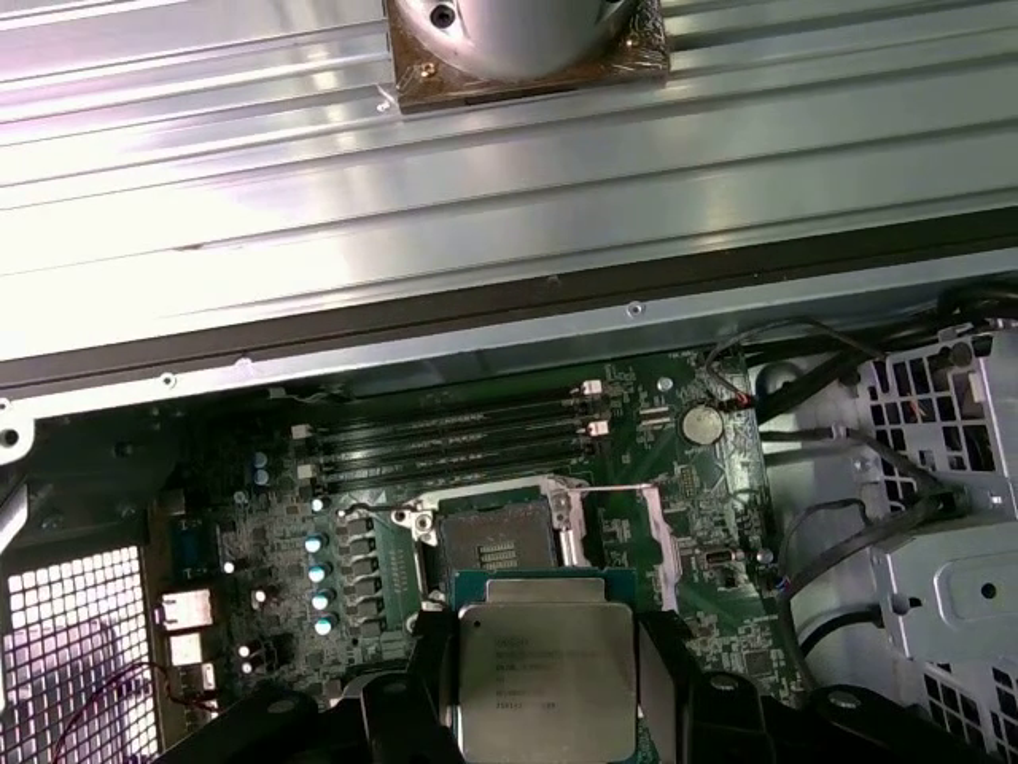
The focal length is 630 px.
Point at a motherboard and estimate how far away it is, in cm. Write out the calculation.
Location: (334, 518)
Edges: (178, 580), (772, 523)
Span in pixels = sqrt((772 - 178)**2 + (580 - 523)**2) = 597 px
True span ~ 30.0 cm
Distance from the camera = focal length * true span / span in pixels = 630 * 30.0 / 597 = 31.7 cm
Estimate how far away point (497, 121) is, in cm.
37.1
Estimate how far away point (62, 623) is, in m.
0.239
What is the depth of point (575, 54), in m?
0.351
